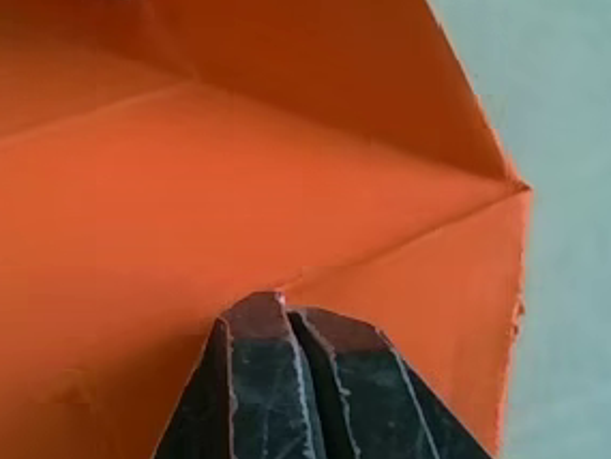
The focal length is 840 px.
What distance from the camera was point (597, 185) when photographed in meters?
0.13

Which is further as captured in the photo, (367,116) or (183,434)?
(367,116)

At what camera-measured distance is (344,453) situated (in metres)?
0.07

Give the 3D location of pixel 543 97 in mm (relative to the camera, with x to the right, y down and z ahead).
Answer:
(39, -22, 141)

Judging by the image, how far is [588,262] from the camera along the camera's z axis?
124 mm

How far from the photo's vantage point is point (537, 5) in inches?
6.03

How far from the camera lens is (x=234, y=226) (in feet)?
0.38

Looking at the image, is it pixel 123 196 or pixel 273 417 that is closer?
pixel 273 417

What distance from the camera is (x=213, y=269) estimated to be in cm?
11.2

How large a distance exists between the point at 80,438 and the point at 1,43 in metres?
0.07

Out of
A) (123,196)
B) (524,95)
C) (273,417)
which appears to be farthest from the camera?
(524,95)

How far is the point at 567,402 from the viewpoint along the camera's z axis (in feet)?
0.37

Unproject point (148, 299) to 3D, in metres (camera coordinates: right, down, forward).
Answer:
(-0.020, 0.009, 0.108)

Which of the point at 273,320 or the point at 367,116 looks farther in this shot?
the point at 367,116

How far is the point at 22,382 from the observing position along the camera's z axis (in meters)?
0.10

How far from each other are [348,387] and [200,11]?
0.07 metres

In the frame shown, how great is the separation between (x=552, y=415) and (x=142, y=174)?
0.06 metres

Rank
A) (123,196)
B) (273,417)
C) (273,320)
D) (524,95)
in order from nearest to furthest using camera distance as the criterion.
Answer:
1. (273,417)
2. (273,320)
3. (123,196)
4. (524,95)

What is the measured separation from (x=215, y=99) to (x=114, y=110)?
15mm

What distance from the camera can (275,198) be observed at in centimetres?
11.9

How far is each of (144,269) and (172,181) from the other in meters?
0.01

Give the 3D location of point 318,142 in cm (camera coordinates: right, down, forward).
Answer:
(0.2, -1.3, 12.4)
